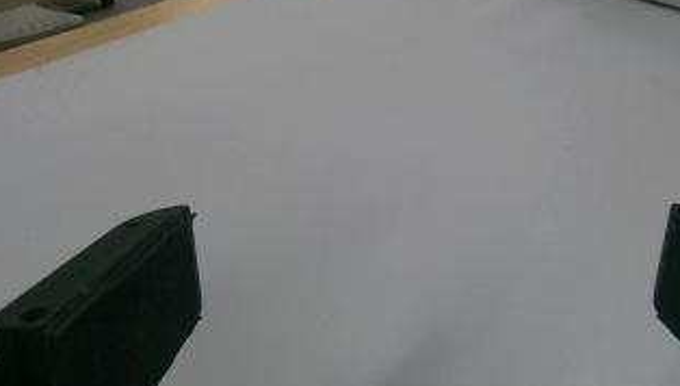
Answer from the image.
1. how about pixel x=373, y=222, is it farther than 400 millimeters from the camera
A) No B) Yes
A
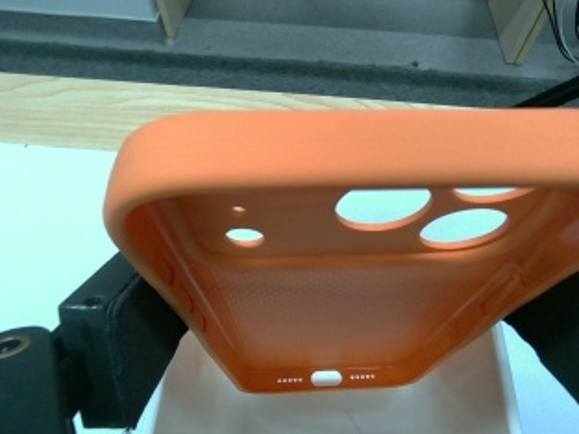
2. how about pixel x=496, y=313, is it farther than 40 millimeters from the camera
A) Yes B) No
A
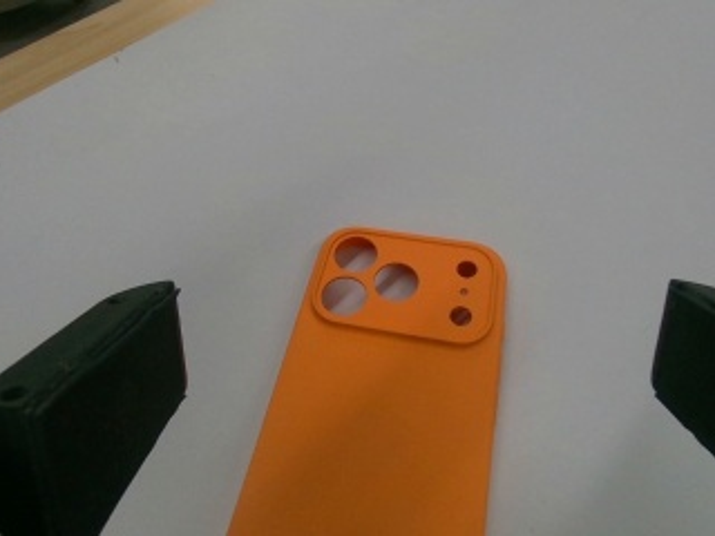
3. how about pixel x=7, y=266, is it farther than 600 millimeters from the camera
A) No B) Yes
A
